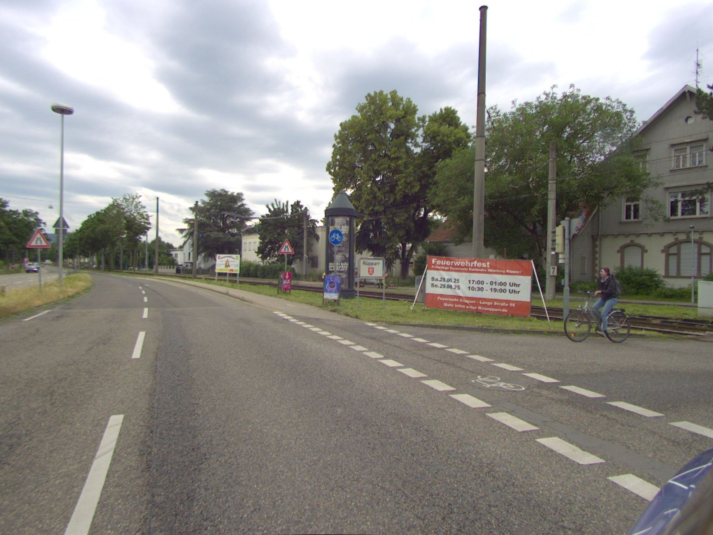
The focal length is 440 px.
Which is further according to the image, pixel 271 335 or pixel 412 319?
pixel 412 319

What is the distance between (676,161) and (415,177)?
906 inches

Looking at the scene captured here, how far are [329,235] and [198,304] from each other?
5.82m

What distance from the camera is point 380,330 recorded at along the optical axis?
10721mm

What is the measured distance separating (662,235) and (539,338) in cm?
3194

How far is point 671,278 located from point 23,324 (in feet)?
132

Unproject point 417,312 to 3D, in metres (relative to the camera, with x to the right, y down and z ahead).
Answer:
(1.94, 1.39, 14.40)

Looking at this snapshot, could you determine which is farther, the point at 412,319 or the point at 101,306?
the point at 101,306

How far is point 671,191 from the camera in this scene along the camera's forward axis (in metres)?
34.9

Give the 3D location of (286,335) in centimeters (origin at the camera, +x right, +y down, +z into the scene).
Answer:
(-153, 143, 959)

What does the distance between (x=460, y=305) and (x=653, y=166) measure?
29.5m

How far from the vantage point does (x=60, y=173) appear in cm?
2381

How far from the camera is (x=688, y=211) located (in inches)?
1356

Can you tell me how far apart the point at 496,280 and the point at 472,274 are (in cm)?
77

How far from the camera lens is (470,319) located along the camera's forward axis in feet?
41.6

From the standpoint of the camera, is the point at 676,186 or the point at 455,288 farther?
the point at 676,186

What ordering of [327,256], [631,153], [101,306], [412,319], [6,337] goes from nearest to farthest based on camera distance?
[6,337] → [412,319] → [101,306] → [327,256] → [631,153]

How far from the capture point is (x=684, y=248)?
34569 mm

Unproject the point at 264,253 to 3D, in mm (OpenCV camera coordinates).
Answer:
(-14910, -2284, 70876)

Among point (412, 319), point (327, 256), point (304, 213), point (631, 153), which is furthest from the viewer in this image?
point (304, 213)

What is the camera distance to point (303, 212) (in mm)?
67323

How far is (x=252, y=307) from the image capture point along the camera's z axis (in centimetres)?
1562

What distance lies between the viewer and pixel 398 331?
35.2 ft
